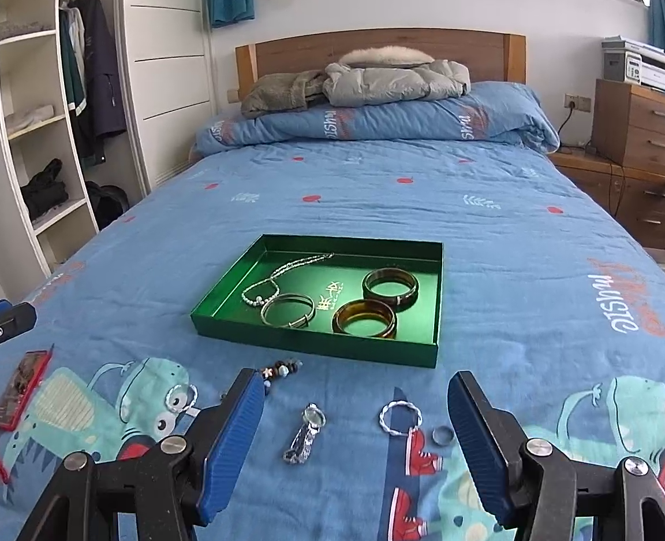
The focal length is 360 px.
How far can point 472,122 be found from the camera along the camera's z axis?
124.8 cm

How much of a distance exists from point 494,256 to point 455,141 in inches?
36.92

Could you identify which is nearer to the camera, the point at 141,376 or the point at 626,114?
the point at 141,376

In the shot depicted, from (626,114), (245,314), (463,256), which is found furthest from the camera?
(626,114)

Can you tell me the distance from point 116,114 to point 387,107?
3.902 ft

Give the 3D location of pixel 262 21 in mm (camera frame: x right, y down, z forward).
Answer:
(-418, -1408, 1634)

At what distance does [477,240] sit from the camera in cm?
58.4

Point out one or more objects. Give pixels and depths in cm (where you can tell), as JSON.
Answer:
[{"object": "red phone", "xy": [18, 386]}, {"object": "green tray", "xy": [313, 347], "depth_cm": 38.3}, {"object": "watch", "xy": [306, 434], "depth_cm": 30.0}, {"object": "bead bracelet", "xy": [283, 368]}, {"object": "small ring", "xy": [441, 434]}]

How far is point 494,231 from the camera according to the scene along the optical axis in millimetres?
616

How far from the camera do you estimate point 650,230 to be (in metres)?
1.317

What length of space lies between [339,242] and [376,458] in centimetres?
35.1

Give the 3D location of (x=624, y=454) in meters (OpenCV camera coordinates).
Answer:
(0.273, 0.173, 0.216)

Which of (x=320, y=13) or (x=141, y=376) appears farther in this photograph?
(x=320, y=13)

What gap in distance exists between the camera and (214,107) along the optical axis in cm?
196.3

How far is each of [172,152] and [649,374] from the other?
1.963 metres

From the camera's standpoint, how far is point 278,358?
392 millimetres

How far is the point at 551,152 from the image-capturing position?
53.66 inches

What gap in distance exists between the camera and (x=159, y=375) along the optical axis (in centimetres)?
38.1
